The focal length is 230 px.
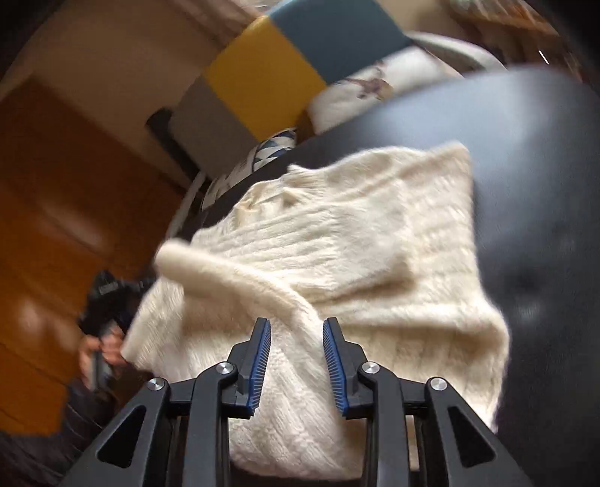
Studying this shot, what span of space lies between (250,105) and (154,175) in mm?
1008

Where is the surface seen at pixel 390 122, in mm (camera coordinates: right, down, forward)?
(129, -188, 250)

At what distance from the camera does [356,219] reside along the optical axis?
0.195m

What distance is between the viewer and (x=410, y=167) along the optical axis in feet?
0.567

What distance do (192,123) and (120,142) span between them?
807 mm

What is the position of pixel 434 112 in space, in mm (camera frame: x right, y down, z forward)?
(175, -188, 204)

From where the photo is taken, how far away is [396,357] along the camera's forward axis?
126mm

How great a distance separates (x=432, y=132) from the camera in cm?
19.6

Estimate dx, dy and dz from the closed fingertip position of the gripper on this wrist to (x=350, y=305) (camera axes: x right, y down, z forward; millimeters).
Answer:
(39, -5, 33)

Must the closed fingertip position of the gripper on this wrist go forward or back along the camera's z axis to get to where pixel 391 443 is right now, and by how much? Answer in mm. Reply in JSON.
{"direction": "back", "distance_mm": 84}

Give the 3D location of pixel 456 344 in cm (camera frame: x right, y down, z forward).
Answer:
(9.4, 4.7, 10.4)

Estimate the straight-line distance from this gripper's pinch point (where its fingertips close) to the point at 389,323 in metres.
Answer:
0.060

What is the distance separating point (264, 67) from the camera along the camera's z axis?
61.1 cm

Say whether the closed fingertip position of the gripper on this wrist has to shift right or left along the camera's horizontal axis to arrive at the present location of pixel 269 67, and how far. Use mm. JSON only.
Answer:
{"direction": "left", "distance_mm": 92}

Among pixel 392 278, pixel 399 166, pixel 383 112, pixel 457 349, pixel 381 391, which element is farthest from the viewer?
pixel 383 112

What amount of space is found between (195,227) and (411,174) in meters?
0.544

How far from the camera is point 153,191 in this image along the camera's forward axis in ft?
4.341

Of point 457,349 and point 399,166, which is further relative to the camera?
point 399,166

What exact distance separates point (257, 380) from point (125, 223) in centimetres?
149.2

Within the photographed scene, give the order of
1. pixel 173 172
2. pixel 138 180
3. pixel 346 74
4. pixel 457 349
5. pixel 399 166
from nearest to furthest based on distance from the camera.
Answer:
1. pixel 457 349
2. pixel 399 166
3. pixel 346 74
4. pixel 138 180
5. pixel 173 172

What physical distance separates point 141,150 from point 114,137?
25.6 centimetres

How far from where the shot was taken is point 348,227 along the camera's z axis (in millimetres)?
196

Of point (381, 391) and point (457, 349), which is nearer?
point (381, 391)

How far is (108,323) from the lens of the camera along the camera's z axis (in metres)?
0.268

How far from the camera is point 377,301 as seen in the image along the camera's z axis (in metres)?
0.150

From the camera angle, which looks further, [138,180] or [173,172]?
[173,172]

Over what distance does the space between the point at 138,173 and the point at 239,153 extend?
86.8 centimetres
